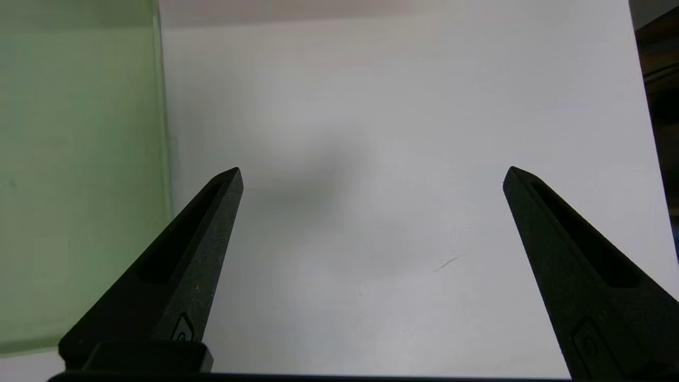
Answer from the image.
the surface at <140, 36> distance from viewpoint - 26.2 cm.
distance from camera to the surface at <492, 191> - 27.9 cm.
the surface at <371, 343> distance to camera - 25.6 cm.
